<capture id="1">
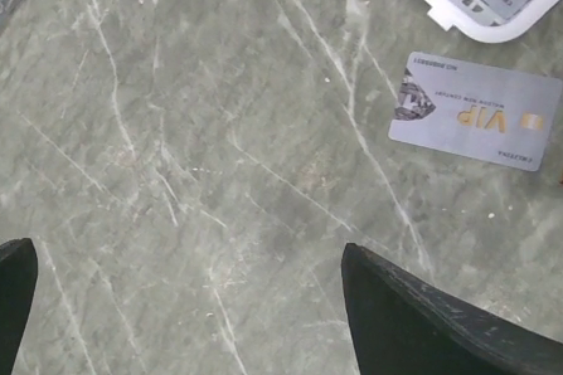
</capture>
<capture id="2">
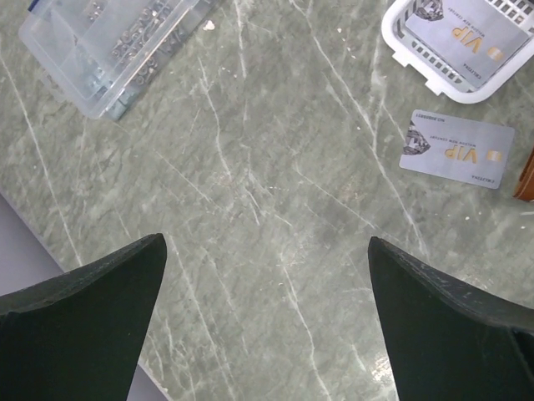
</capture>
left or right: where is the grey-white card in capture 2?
right

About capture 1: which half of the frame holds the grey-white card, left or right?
right

